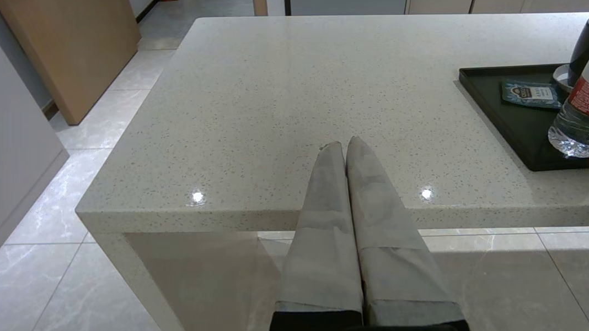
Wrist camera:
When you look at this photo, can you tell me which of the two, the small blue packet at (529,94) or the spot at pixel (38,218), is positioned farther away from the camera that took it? The spot at pixel (38,218).
